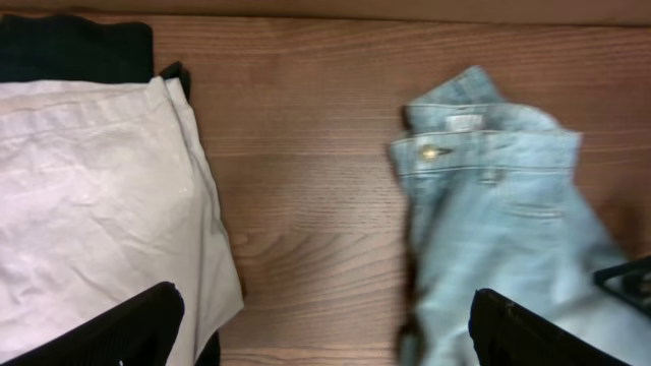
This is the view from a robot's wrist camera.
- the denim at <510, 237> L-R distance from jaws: Right 0.197 metres.
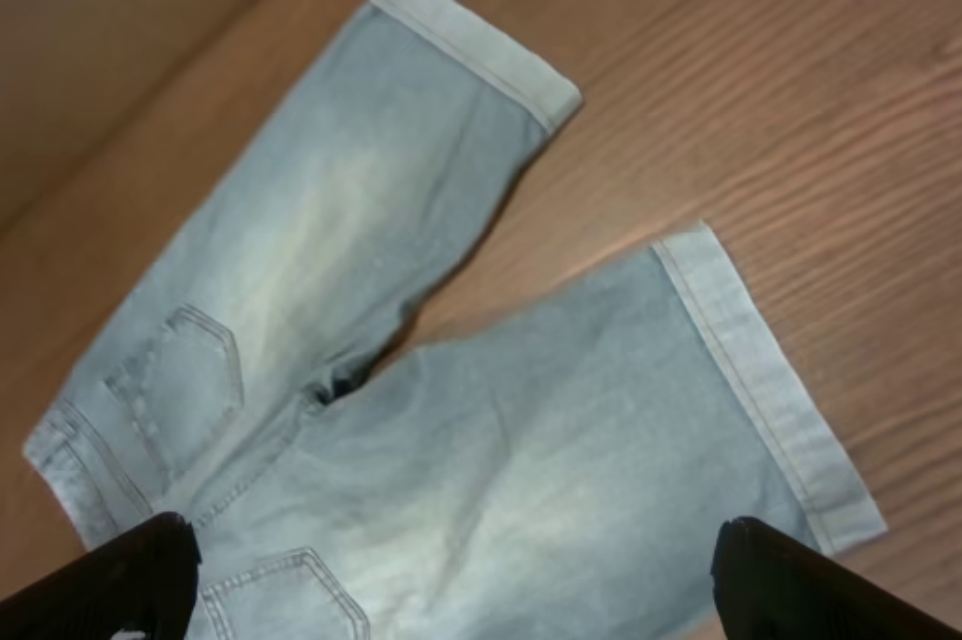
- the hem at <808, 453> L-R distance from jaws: Right 0.196 metres.
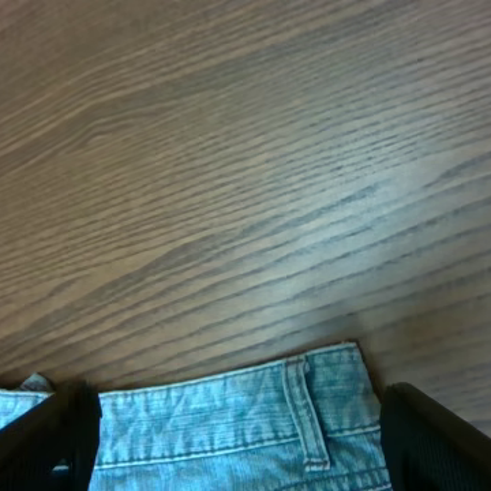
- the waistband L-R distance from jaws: Right 0.027 metres.
